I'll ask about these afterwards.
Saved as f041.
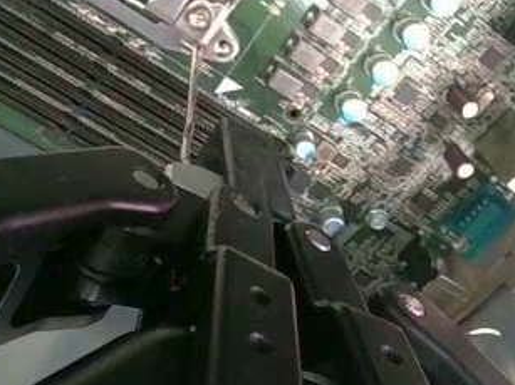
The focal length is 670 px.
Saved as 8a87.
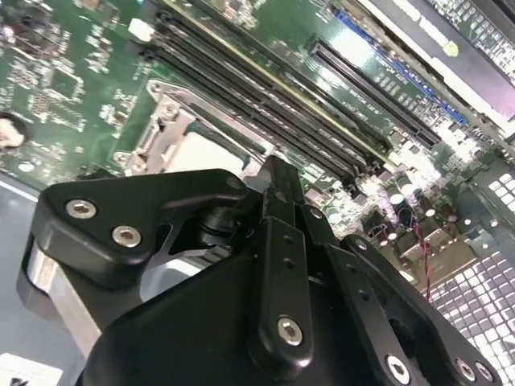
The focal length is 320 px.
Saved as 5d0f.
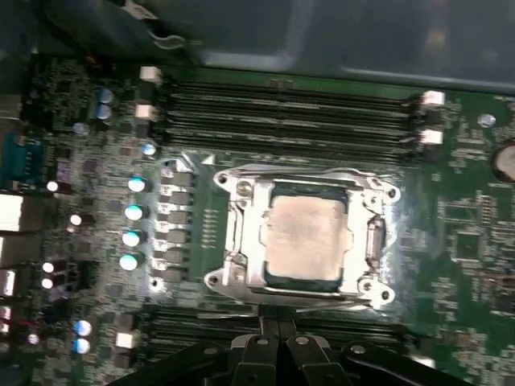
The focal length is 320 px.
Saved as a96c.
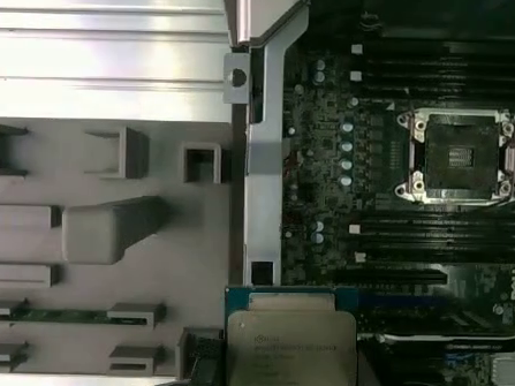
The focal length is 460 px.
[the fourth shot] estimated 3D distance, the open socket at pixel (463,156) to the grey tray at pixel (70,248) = 29.1 cm
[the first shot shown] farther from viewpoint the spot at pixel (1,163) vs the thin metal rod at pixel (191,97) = the thin metal rod at pixel (191,97)
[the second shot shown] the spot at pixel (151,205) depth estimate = 8.3 cm
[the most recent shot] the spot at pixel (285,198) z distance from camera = 35.9 cm
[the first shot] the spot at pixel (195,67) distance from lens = 21.2 cm
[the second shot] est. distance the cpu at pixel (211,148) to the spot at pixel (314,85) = 7.0 cm
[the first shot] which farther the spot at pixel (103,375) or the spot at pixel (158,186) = the spot at pixel (158,186)
